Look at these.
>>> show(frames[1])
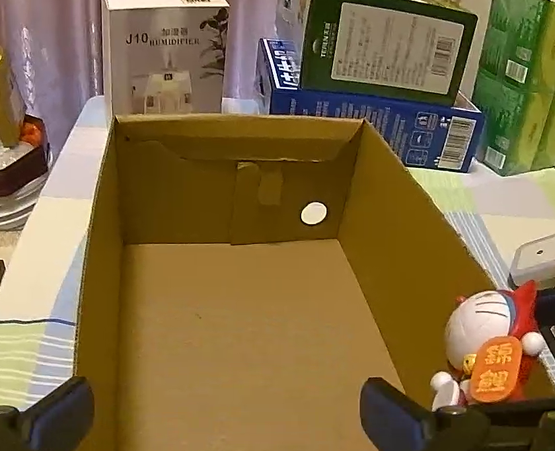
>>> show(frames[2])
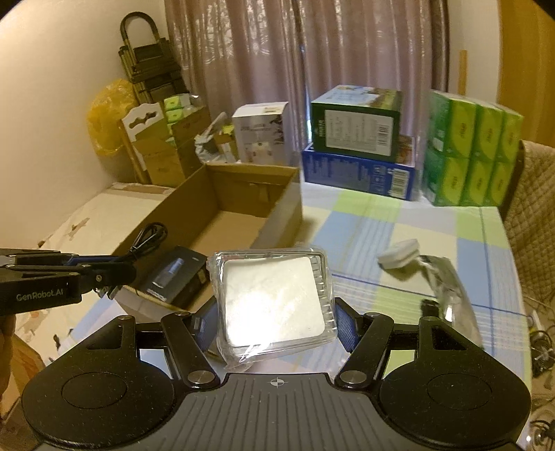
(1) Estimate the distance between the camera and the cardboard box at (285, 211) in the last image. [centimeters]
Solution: 42.6
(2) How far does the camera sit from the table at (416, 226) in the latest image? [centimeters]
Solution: 50.2
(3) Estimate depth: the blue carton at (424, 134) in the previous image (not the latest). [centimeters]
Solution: 60.2
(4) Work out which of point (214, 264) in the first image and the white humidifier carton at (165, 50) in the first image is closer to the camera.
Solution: point (214, 264) in the first image
